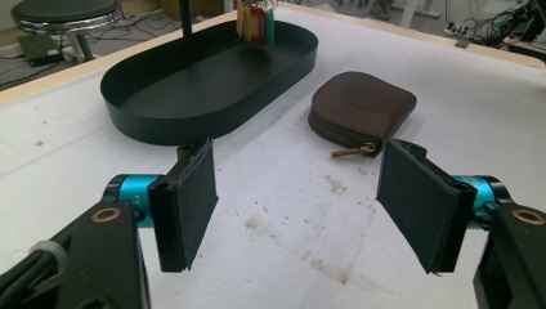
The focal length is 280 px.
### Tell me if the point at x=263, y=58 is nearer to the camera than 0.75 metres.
yep

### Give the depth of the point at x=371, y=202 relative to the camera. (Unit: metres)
Roughly 0.211 metres from the viewpoint.

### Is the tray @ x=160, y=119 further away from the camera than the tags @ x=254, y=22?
nope

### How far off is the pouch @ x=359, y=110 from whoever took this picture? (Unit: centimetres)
Roughly 26.2 centimetres.

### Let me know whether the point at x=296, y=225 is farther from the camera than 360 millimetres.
nope

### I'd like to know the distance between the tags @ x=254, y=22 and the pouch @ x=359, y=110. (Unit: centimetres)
They're about 21.4 centimetres apart.

